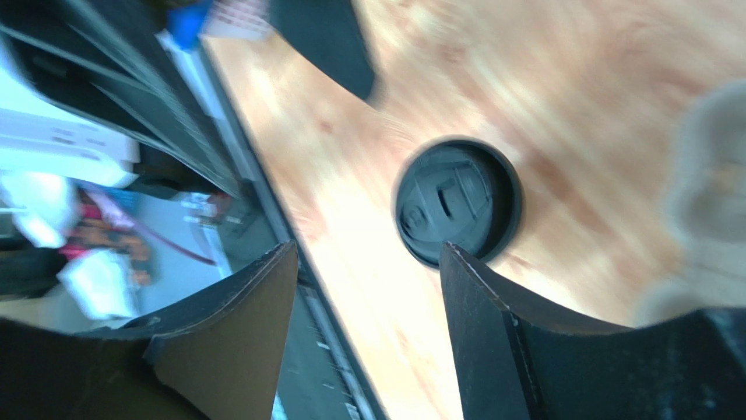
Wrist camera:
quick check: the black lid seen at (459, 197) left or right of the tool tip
right

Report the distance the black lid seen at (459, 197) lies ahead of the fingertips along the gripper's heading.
69 mm

